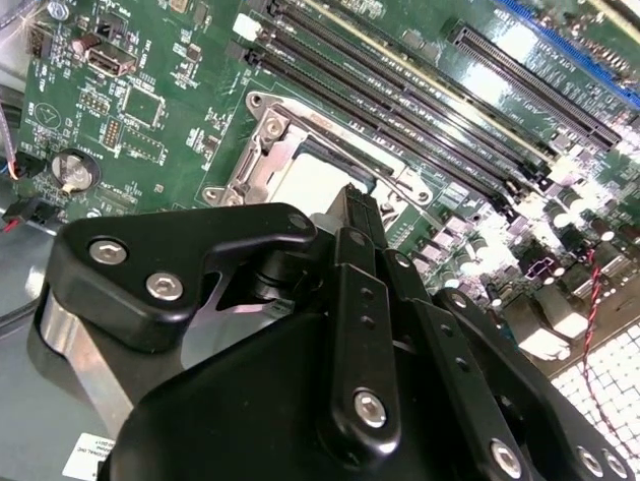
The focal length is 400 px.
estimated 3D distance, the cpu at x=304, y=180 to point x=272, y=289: 3.6 inches
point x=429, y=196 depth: 8.0 inches
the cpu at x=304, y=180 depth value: 7.6 inches
